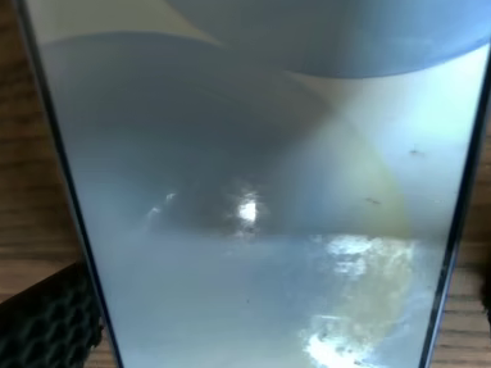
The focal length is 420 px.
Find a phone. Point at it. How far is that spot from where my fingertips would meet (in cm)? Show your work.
Where the fingertips would meet: pixel (277, 285), depth ≈ 9.5 cm
Phone: pixel (268, 49), depth ≈ 6.6 cm
Ahead = object depth − fingertip depth = 6.6 − 9.5 = -2.9 cm
Right of the fingertips ≈ -0.1 cm
Down from the fingertips ≈ -4.8 cm
Distance = √(ahead² + right² + down²) = √((-2.9)² + (-0.1)² + (-4.8)²) = 5.6 cm
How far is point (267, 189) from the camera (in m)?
0.08
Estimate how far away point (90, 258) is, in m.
0.09
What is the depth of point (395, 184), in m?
0.08
